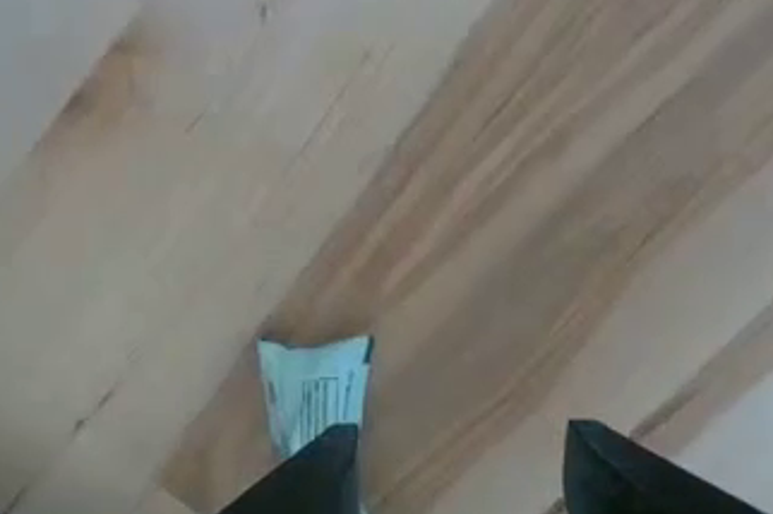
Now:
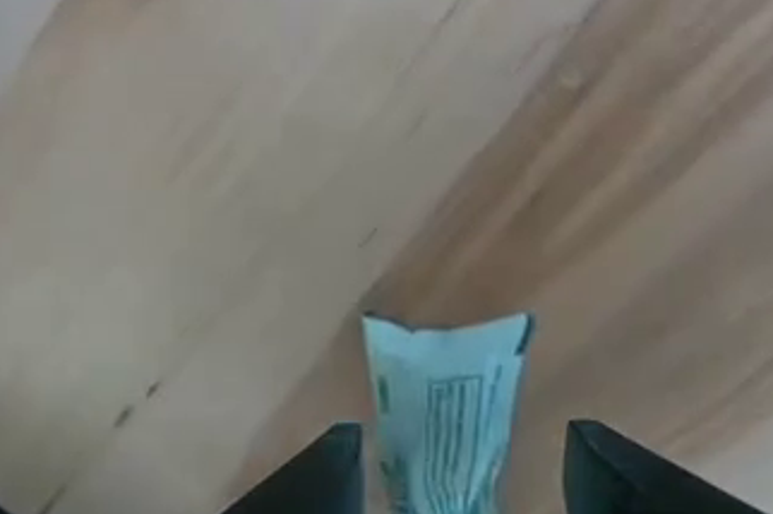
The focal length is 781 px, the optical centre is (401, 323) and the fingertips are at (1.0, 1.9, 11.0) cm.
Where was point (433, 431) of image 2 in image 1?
[306, 417]
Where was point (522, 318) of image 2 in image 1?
[365, 338]
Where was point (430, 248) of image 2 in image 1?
[303, 292]
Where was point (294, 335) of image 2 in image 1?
[209, 355]
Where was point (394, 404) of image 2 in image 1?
[279, 399]
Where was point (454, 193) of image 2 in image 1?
[318, 254]
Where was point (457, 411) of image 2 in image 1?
[322, 403]
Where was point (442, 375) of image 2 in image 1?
[312, 378]
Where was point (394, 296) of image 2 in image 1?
[280, 325]
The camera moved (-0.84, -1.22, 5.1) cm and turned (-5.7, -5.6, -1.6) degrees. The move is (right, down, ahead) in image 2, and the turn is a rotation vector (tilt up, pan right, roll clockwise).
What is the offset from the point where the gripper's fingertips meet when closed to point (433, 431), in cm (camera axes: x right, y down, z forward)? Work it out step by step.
Match in image 1: (306, 417)
Lens distortion: small
Without the rotation = (306, 417) rotated by (5.7, 5.6, 1.6) degrees = (382, 337)
Shift in y = 337 - 431 = -94 px
Pixels from centre = 337 - 323 = 14 px
Depth = (focal length * move down - pixels from centre * move ahead) / shift = (781 * (-1.22) - 14 * 5.1) / (-94) = (-952.82 - 71.4) / (-94) = -1024.22 / (-94) = 10.9 cm
Right of the camera = (x - centre x) * depth / focal length = (433 - 401) * 10.9 / 781 = 0.4 cm
Down from the camera = (y - centre y) * depth / focal length = (431 - 323) * 10.9 / 781 = 1.5 cm
From the fingertips = (right, down, depth) - fingertips = (0.4, 1.5, 10.9) - (1.0, 1.9, 11.0) = (-0.6, -0.4, -0.1) cm
Between the fingers? yes
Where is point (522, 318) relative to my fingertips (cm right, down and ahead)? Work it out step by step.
Match in image 1: (365, 338)
Lens distortion: small
Without the rotation = (365, 338) rotated by (5.7, 5.6, 1.6) degrees = (442, 260)
Shift in x = 442 - 522 = -80 px
Pixels from centre = 442 - 401 = 41 px
Depth = (focal length * move right - pixels from centre * move ahead) / shift = (781 * (-0.84) - 41 * 5.1) / (-80) = (-656.04 - 209.1) / (-80) = -865.14 / (-80) = 10.8 cm
Right of the camera = (x - centre x) * depth / focal length = (522 - 401) * 10.8 / 781 = 1.7 cm
Down from the camera = (y - centre y) * depth / focal length = (318 - 323) * 10.8 / 781 = -0.1 cm
From the fingertips = (right, down, depth) - fingertips = (1.7, -0.1, 10.8) - (1.0, 1.9, 11.0) = (0.7, -2.0, -0.2) cm
Between the fingers? no
